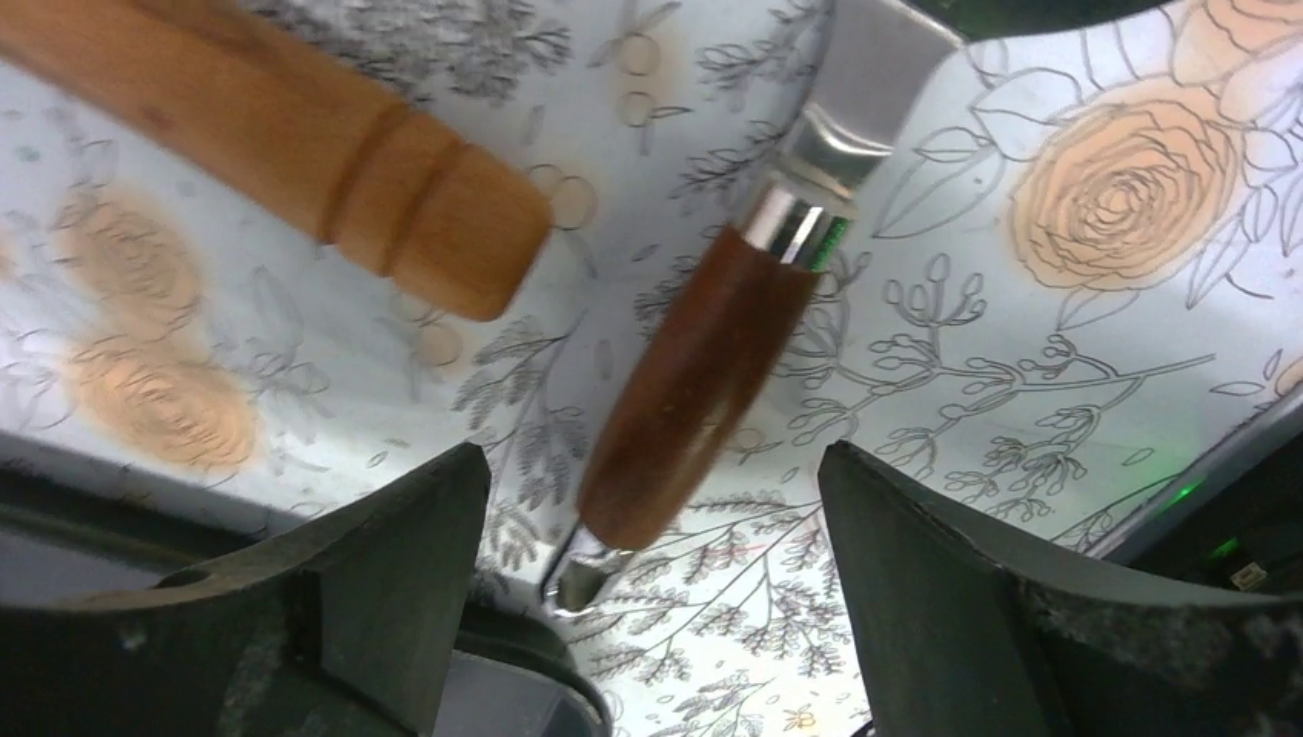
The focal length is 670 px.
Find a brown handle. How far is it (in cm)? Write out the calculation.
Pixel: (364, 172)
Endpoints: (234, 187), (315, 49)
Size in pixels = sqrt((315 - 234)^2 + (187 - 49)^2) = 160 px
True size ≈ 2.5 cm
Depth = focal length * true size / size in pixels = 670 * 2.5 / 160 = 10.5 cm
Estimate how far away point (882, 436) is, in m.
0.159
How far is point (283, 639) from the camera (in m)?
0.069
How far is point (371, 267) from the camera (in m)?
0.112
